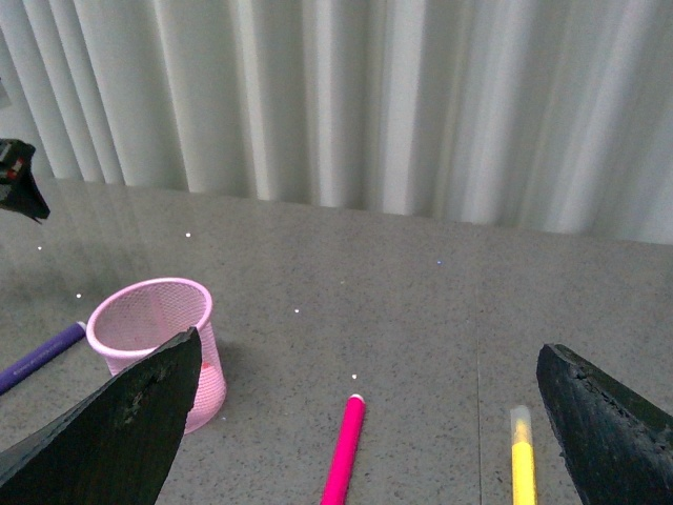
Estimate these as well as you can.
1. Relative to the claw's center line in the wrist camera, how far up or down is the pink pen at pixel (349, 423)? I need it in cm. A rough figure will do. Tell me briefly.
21 centimeters down relative to the gripper axis.
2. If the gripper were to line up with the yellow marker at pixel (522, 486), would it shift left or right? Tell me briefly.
Hmm, right.
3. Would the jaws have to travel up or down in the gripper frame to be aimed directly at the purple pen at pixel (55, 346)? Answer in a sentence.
It's down in the gripper's frame.
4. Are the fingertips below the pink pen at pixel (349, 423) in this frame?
No.
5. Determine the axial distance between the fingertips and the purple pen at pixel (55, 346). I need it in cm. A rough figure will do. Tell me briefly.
Approx. 23 centimeters.
